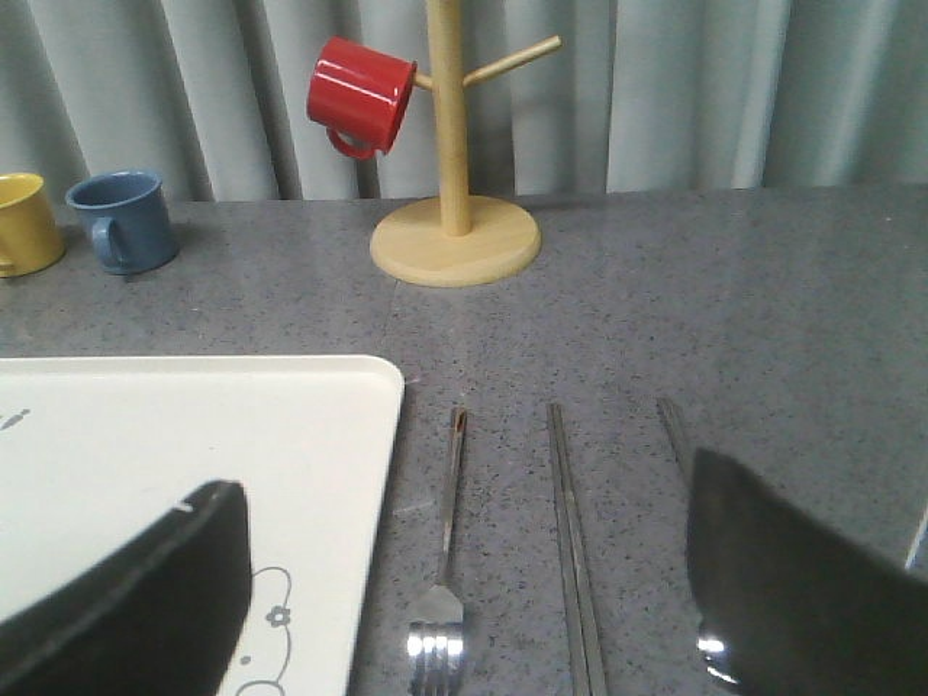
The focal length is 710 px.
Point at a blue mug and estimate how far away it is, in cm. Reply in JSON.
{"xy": [121, 206], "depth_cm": 57.6}
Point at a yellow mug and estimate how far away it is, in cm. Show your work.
Position in the image: (31, 238)
Opposite edges: (32, 174), (32, 271)
Size in the image = 271 − 174 = 97 px
Physical size ≈ 8.6 cm
Distance = focal length × physical size / size in the image = 710 × 8.6 / 97 = 62.9 cm
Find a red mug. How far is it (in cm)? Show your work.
Position in the image: (358, 86)
Opposite edges: (310, 84), (401, 116)
Size in the image = √((401 − 310)² + (116 − 84)²) = 96 px
Physical size ≈ 7.0 cm
Distance = focal length × physical size / size in the image = 710 × 7.0 / 96 = 51.8 cm
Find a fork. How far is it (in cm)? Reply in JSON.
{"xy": [437, 615], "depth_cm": 32.8}
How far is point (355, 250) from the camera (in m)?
0.628
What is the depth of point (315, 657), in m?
0.321
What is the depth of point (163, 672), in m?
0.086
